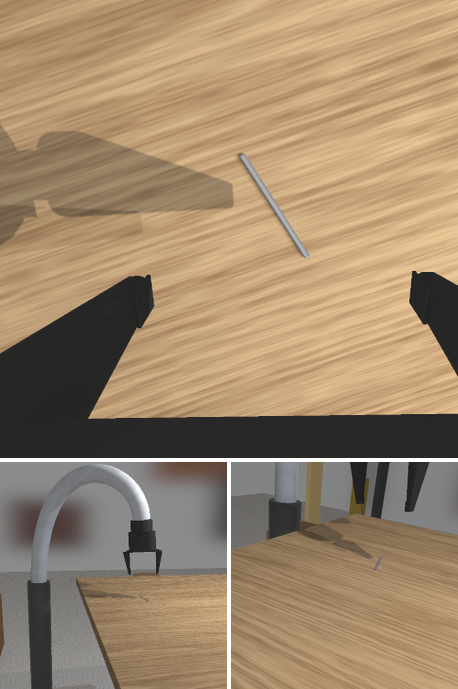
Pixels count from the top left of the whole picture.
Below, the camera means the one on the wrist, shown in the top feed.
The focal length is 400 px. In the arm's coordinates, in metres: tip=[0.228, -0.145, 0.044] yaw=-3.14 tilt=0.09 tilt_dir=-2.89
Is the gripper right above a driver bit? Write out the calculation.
Driver bit: at (274, 204)
Going straight down, the gripper lands at: (266, 217)
Error right in the image ≈ 0.004 m
Error up in the image ≈ 0.008 m
Image right, in the arm's axes = (cos(yaw), sin(yaw)) = (cos(-3.14), sin(-3.14)) = (-1.000, -0.002)
Image up, in the arm's axes = (-sin(yaw), cos(yaw)) = (0.002, -1.000)
Move = error right × image right + error up × image up = 0.004 × (-1.000, -0.002) + 0.008 × (0.002, -1.000) = (-0.004, -0.008) m
New position = tip + move = (0.228, -0.145) + (-0.004, -0.008) = (0.224, -0.153) m
Distance to move = √((-0.004)² + (-0.008)²) = 0.009 m
Lined up (within 0.02 m)? 0.009 < 0.02, so yes
